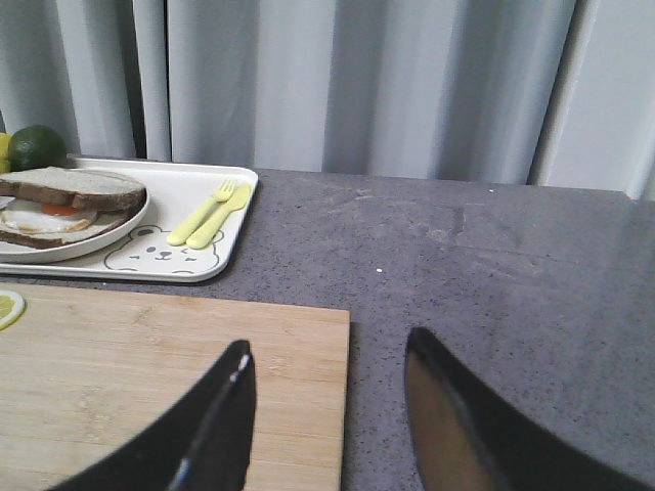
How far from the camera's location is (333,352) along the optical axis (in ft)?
1.298

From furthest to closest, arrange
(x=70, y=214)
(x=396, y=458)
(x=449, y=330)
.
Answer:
(x=70, y=214) > (x=449, y=330) > (x=396, y=458)

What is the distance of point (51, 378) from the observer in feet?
1.189

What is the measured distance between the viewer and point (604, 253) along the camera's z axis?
577 millimetres

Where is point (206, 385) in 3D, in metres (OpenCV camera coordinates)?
(-0.021, 0.027, 0.090)

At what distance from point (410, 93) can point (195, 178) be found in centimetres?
31.8

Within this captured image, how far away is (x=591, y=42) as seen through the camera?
62.9 cm

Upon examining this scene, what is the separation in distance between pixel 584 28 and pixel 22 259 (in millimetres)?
688

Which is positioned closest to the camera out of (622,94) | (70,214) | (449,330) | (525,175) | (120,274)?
(449,330)

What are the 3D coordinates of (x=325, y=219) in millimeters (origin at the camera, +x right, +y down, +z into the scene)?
(2, -17, 618)

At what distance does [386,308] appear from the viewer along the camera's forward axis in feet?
1.548

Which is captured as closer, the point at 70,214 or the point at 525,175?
the point at 70,214

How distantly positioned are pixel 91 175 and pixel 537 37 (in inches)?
22.91

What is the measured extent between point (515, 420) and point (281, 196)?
0.599 m

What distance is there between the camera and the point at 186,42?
66.4 centimetres

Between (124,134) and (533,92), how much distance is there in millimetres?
582

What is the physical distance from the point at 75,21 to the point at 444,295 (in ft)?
1.896

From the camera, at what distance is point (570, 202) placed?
687mm

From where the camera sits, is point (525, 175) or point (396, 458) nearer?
point (396, 458)

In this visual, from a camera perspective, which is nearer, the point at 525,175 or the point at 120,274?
the point at 120,274

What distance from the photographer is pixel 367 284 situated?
503mm

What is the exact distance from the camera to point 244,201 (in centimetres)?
63.0

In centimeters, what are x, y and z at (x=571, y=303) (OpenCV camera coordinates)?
(24.0, 6.8, 49.2)
